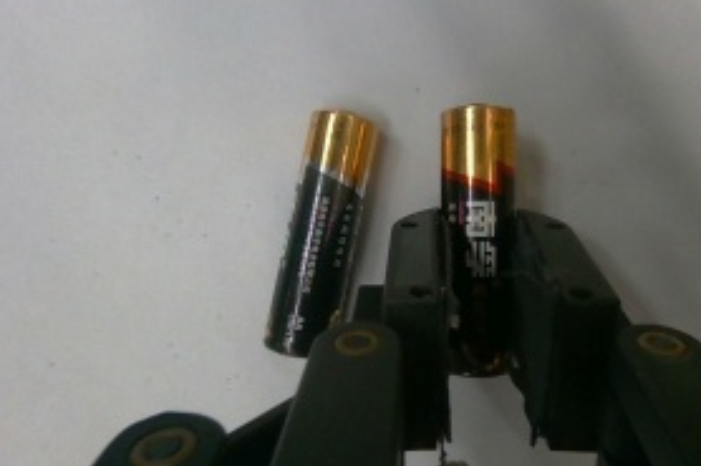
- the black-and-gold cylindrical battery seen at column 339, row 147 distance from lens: 0.109 metres.
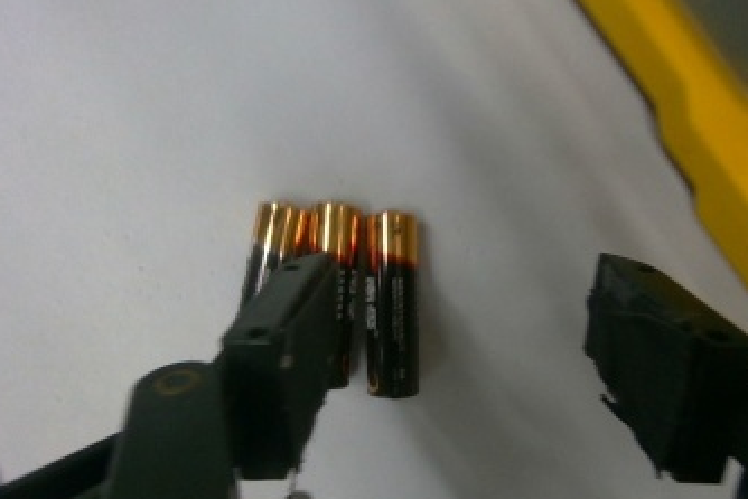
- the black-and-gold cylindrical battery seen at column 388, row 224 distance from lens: 0.132 metres.
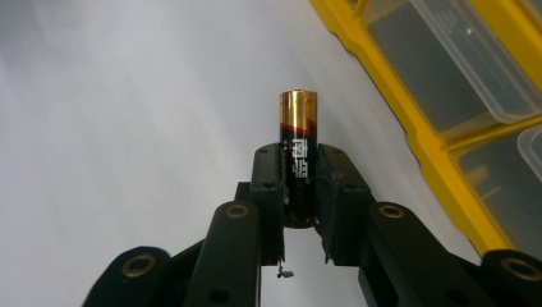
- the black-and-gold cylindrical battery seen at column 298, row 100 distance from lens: 0.086 metres.
